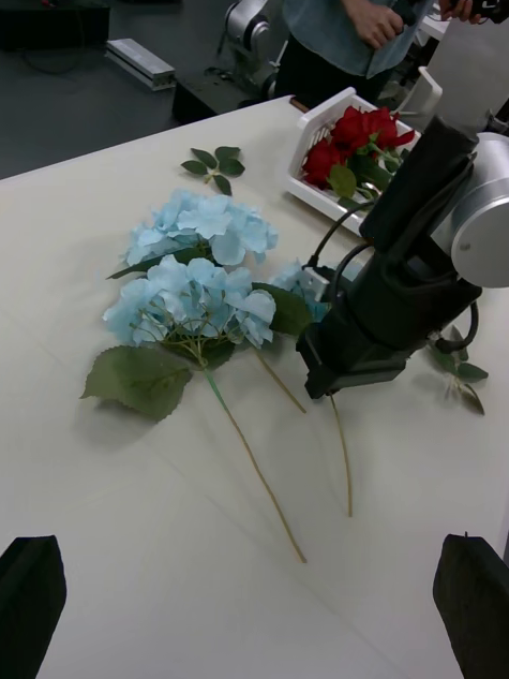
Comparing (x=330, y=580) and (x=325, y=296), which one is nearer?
(x=330, y=580)

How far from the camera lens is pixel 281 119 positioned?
89.8 centimetres

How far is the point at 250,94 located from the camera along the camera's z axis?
2279mm

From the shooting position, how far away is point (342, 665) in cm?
32.9

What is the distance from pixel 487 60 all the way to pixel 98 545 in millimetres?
2210

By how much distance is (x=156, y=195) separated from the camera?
0.607 meters

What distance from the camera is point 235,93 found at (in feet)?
7.378

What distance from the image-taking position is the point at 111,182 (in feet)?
1.938

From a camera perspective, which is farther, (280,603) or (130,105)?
(130,105)

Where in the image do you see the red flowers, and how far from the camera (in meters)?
(355, 141), 0.698 meters

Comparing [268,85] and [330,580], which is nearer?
[330,580]

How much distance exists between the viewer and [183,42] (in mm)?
2900

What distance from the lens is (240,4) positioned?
70.57 inches

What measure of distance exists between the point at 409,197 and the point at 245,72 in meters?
2.169

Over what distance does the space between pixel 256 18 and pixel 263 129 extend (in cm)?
132.6

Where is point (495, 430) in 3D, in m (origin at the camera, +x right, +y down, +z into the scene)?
(0.312, 0.118, 0.542)

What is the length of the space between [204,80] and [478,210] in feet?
7.880

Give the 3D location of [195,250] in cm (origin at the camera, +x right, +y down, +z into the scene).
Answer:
(-6.5, -9.9, 46.5)
